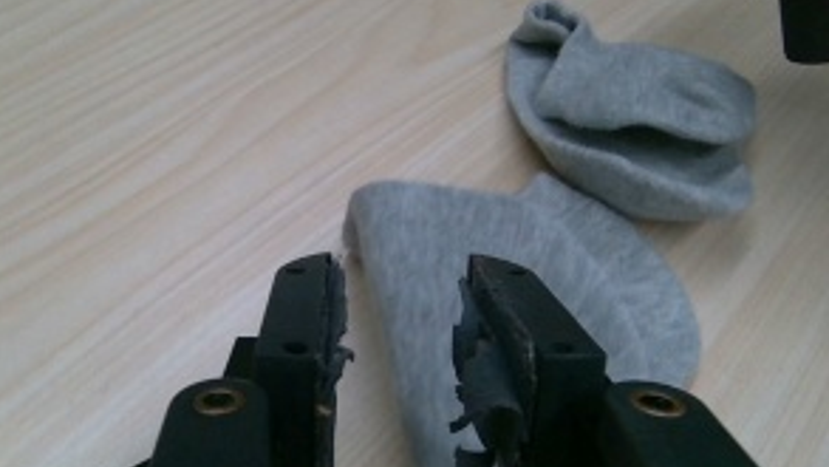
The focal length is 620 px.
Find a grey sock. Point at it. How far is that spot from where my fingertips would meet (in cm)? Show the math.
Where the fingertips would meet: pixel (403, 288), depth ≈ 11.2 cm
Grey sock: pixel (632, 111), depth ≈ 18.3 cm
Forward = object depth - fingertip depth = 18.3 - 11.2 = 7.1 cm
Right of the fingertips ≈ 7.5 cm
Down from the fingertips ≈ -5.2 cm
Distance = sqrt(forward^2 + right^2 + down^2) = sqrt(7.1^2 + 7.5^2 + (-5.2)^2) = 11.6 cm
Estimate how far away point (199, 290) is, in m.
0.170
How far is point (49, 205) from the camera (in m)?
0.183
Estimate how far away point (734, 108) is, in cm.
19.0
